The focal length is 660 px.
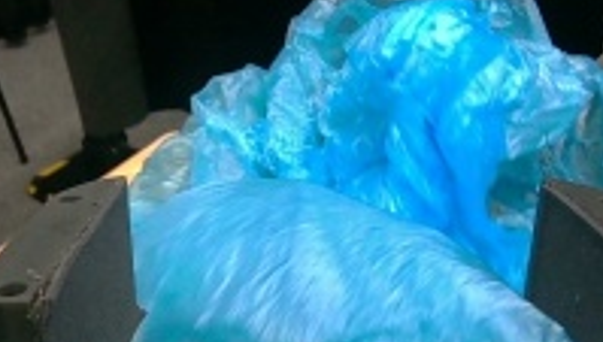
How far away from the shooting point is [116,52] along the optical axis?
1632 mm

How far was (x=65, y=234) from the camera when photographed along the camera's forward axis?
8.7cm

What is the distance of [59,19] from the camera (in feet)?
5.237

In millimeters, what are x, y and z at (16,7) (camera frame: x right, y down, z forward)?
(-1153, -659, 2664)

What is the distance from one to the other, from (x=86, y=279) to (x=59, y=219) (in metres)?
0.012

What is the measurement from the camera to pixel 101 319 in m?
0.089

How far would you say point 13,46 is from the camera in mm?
2674

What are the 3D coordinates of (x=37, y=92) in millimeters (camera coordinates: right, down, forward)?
(-946, -281, 2347)

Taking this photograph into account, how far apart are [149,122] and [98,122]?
18.1 cm

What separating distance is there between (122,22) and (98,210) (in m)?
1.612

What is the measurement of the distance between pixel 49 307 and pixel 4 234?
1.760 metres

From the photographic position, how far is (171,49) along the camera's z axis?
5.369 feet

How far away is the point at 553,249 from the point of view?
0.101 metres

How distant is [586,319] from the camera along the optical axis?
9.1 cm

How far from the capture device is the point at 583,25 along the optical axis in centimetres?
112.3

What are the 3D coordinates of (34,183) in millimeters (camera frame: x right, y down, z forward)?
(-750, 35, 1823)
